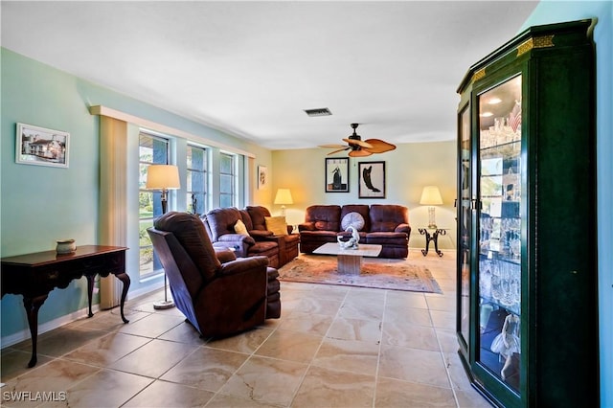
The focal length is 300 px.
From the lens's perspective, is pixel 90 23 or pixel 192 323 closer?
pixel 90 23

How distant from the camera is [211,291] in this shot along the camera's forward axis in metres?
2.41

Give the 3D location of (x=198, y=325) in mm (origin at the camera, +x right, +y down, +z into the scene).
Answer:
(-888, 999, 2447)

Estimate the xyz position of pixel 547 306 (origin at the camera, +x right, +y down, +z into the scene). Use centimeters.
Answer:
(116, 50, 143)

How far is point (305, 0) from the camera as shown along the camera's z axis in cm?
184

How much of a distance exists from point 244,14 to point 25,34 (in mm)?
1706

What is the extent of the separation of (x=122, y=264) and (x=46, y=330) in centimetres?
82

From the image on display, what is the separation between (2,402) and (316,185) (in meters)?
6.18

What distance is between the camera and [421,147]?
660cm

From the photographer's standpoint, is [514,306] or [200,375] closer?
[514,306]

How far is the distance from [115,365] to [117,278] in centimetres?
125

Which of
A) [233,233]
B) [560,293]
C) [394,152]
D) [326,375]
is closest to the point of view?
[560,293]

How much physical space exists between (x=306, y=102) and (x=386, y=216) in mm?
3412

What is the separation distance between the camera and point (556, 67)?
56.0 inches

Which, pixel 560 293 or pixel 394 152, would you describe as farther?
pixel 394 152

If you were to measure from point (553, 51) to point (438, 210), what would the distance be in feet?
18.0

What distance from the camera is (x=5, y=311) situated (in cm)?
241

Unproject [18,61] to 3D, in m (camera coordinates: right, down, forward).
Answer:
(-2.44, -1.21, 2.52)

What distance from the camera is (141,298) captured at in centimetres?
359

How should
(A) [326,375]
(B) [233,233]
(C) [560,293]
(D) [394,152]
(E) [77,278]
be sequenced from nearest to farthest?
(C) [560,293] → (A) [326,375] → (E) [77,278] → (B) [233,233] → (D) [394,152]

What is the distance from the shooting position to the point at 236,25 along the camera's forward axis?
211 centimetres

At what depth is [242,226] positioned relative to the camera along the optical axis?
491 centimetres

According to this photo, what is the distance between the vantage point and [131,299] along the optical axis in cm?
353
